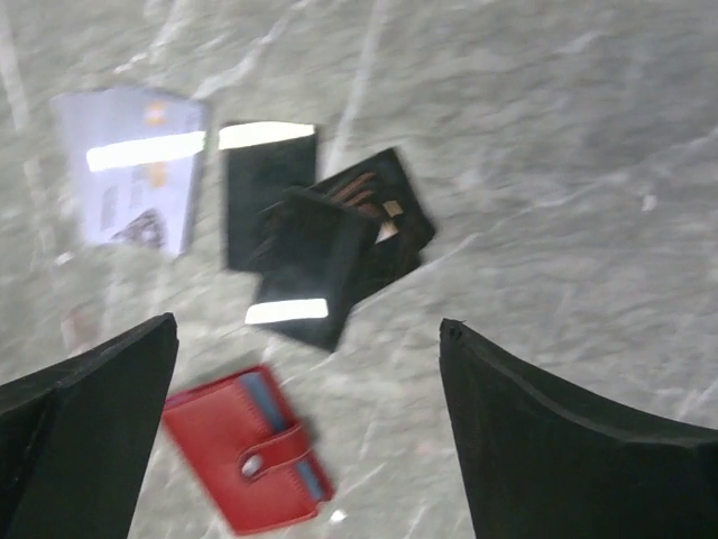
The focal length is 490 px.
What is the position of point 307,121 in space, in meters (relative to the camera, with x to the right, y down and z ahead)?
(-0.027, -0.077, 0.252)

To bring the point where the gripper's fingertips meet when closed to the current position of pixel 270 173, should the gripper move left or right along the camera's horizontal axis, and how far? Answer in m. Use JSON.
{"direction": "left", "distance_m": 0.031}

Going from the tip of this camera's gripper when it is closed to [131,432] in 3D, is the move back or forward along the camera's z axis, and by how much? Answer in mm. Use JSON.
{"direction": "back", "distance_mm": 35}

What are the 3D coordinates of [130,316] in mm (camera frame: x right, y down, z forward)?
(-144, 29, 297)

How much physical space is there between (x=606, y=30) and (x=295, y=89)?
0.485 feet

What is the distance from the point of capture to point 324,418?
305mm

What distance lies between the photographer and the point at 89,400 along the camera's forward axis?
0.302 ft

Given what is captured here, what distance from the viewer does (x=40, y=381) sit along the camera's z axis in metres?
0.089

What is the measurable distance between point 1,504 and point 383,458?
266 mm

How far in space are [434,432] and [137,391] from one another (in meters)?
0.221

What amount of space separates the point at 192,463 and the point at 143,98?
22.3 centimetres

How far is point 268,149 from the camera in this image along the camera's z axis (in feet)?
0.847

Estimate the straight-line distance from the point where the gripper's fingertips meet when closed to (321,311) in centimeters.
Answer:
13.4

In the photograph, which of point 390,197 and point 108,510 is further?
point 390,197

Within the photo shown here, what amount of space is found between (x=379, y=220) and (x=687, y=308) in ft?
0.544

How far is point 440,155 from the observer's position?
252 millimetres

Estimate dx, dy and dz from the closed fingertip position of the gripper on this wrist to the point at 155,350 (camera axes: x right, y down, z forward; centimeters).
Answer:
(-3.8, 0.4, -2.0)

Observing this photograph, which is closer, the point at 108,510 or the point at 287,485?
the point at 108,510

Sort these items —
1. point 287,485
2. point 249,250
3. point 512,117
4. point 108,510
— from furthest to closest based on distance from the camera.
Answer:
point 287,485 → point 249,250 → point 512,117 → point 108,510

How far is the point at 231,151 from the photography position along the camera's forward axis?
0.260 meters

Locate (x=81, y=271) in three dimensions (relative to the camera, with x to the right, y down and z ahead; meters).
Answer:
(-0.174, 0.001, 0.290)

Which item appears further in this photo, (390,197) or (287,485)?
(287,485)

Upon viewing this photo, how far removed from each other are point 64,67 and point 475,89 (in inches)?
8.68

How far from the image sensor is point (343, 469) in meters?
0.315

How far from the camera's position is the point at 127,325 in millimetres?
299

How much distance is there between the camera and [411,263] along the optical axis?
0.270 metres

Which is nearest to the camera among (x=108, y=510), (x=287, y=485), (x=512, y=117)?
(x=108, y=510)
